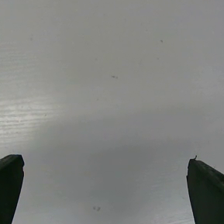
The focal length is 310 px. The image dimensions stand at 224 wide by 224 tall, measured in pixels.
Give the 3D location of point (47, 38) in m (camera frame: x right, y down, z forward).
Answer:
(-0.074, -0.085, 0.358)

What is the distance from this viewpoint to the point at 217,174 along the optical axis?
0.382 feet

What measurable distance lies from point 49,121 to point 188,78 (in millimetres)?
183

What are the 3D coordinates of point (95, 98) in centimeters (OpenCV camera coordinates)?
(-2.0, -1.5, 36.6)

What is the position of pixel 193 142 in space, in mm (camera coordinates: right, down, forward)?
(105, 39, 391)

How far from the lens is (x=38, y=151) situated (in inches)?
13.69

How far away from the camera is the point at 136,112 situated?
0.38m

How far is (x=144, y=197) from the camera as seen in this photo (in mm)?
373

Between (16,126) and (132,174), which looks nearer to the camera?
(16,126)

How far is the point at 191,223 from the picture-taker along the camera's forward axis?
38.4cm

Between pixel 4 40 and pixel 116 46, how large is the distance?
0.13 m

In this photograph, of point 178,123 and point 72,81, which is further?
point 178,123

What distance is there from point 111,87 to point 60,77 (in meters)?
0.06

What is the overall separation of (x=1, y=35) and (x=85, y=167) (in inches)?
7.01

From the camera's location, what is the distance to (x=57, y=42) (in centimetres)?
36.0

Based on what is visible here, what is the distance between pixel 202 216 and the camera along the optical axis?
0.12 metres

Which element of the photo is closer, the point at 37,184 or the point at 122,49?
the point at 37,184

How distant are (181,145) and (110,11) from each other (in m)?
0.19

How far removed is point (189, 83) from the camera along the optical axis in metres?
0.39

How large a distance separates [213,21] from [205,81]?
3.21 inches

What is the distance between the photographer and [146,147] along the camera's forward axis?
1.235 feet
